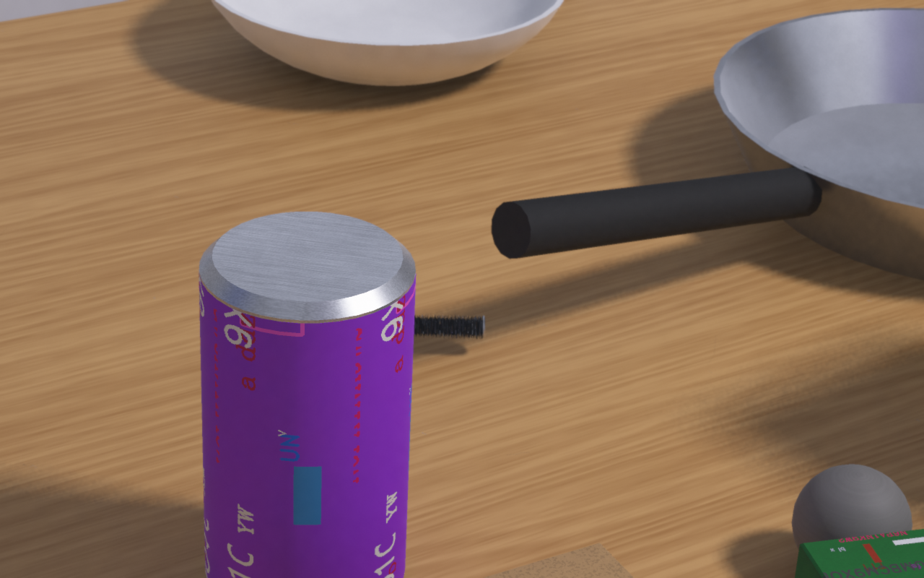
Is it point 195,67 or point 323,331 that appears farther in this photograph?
point 195,67

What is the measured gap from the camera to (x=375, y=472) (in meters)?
0.632

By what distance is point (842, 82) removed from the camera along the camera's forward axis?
1032 mm

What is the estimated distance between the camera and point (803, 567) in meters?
0.643

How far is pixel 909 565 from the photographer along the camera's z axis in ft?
2.086

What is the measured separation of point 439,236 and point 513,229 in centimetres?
13.8

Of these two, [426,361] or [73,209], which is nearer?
[426,361]

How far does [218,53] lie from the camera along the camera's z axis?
1.068 meters

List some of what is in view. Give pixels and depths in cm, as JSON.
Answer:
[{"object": "ball", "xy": [849, 506], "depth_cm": 66.9}]

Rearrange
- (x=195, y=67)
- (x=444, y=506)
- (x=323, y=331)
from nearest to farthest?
(x=323, y=331) < (x=444, y=506) < (x=195, y=67)

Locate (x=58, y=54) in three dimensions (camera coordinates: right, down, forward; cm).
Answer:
(-20.9, -12.1, 105.8)

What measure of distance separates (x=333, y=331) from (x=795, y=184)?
0.322 meters

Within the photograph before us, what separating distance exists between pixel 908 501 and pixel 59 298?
34.9 cm

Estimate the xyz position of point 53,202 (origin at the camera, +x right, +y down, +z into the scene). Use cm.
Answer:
(-18.2, -3.8, 91.2)

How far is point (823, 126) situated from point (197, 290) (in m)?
0.341

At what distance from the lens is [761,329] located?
840 millimetres

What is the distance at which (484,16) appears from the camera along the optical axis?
43.44 inches

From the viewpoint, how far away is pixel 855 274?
0.885 metres
